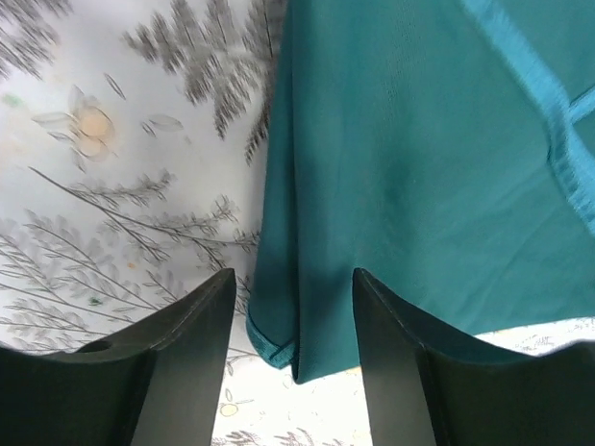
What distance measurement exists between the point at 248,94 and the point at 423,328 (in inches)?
3.59

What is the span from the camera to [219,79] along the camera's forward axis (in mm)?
123

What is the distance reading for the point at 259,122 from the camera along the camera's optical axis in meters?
0.132

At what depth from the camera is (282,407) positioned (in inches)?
7.87

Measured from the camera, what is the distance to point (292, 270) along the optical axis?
0.471 feet

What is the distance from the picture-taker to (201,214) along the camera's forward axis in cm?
14.2

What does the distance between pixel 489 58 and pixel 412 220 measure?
0.064 metres

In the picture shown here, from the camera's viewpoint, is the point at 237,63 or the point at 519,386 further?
the point at 237,63

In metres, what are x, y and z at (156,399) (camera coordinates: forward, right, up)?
(0.065, -0.025, -0.031)

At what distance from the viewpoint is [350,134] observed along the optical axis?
0.130 meters

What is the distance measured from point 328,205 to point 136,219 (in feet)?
0.228

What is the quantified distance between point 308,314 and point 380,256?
3.8 centimetres

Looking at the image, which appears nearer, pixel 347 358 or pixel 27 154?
pixel 27 154

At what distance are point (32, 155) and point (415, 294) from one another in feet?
0.507

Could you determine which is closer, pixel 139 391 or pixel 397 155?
pixel 139 391

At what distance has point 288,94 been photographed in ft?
0.395

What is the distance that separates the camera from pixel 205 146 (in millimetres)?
132

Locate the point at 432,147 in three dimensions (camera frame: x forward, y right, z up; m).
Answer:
(0.140, 0.050, 0.028)

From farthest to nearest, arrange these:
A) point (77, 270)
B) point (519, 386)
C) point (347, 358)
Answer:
point (347, 358) → point (77, 270) → point (519, 386)

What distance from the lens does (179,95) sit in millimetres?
123

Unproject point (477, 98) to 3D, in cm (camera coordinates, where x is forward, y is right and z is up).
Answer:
(13.8, 6.6, 4.5)

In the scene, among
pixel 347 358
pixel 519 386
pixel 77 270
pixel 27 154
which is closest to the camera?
pixel 519 386

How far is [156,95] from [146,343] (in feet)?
0.263
